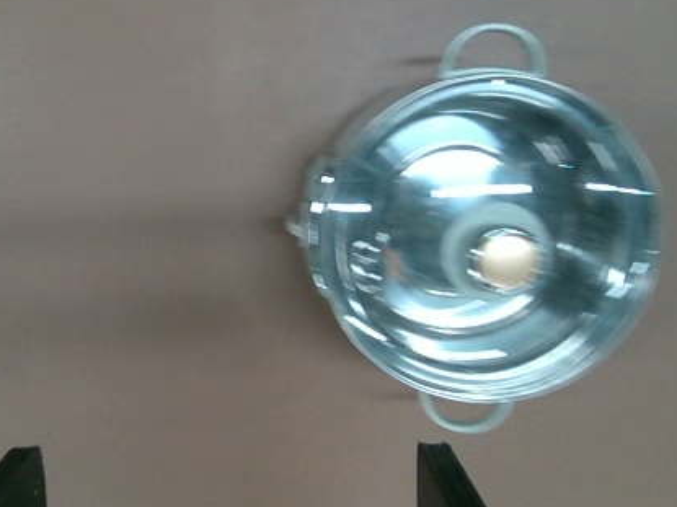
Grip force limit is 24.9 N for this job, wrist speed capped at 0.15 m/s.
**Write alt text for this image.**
Overhead, slightly blurry view of a lidded pot with two loop handles on a brown surface, with dark gripper tips at the bottom edge.

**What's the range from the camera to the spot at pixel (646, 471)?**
66.2 cm

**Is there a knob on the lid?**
Yes, there's a round, light-colored knob on it.

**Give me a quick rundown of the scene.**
A round pot with a shiny see-through lid and pale green-grey loop handles sits on a plain brownish surface, right of center. Dark gripper tips poke in along the bottom edge. The image is a bit blurry and the rest of the surface looks empty.

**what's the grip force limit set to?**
24.9 N

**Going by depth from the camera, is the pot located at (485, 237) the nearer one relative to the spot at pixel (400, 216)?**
yes

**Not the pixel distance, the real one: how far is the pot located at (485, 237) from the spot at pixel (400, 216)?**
11.0 cm

